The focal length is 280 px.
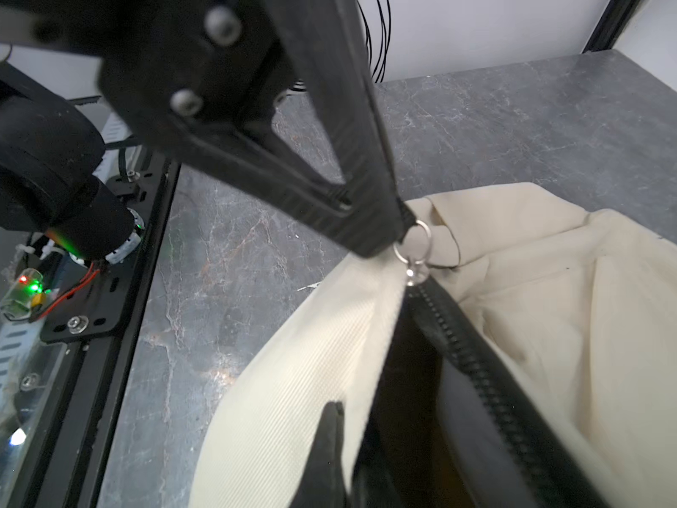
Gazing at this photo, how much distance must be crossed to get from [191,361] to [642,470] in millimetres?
323

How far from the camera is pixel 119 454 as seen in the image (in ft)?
0.701

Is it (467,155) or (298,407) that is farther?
(467,155)

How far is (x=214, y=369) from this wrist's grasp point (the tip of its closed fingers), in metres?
0.184

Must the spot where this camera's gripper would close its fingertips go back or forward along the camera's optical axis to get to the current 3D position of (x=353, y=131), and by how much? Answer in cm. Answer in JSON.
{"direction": "back", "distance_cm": 2.7}

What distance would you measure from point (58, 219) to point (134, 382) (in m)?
0.142

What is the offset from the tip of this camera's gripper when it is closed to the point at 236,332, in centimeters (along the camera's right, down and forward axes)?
(-9.4, 1.4, 16.1)

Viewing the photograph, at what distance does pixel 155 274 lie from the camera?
11.62 inches

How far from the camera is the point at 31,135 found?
0.201m

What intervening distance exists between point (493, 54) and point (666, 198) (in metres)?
0.360

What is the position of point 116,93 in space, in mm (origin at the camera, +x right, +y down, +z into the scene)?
(-57, -39, 75)

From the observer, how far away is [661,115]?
0.369m

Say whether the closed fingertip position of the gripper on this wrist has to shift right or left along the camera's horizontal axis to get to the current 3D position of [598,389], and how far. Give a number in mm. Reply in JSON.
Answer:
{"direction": "right", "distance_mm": 177}

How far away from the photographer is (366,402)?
7.4cm

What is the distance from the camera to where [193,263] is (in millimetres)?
298

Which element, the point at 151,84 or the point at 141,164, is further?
the point at 141,164

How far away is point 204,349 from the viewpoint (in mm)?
251

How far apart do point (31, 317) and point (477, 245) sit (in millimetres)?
397

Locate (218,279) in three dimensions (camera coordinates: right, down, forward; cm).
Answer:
(-11.9, 2.4, 28.6)

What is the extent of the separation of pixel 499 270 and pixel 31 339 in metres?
0.413

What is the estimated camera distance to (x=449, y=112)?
40.5cm

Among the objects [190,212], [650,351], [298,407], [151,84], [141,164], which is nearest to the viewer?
[151,84]

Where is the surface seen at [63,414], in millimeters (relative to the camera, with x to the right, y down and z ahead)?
(-218, 119, 231)

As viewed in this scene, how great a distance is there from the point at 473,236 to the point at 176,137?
0.225m

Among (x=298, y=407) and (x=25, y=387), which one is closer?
(x=298, y=407)

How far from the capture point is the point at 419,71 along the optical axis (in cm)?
51.8

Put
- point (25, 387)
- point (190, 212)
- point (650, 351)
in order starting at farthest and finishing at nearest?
point (190, 212), point (25, 387), point (650, 351)
